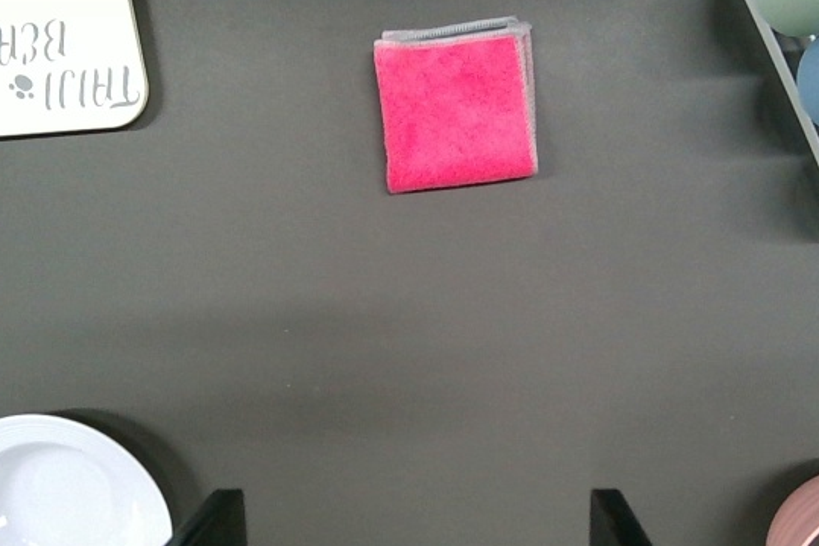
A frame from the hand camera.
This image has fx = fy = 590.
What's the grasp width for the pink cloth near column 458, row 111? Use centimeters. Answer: Best guess: 11.9cm.
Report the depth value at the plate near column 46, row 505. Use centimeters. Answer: 56.5cm from the camera.
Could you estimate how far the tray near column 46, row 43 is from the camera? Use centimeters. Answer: Roughly 46.8cm.
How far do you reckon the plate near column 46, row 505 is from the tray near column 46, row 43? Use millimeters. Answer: Looks like 422mm.
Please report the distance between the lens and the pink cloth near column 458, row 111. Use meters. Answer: Approximately 0.460m.
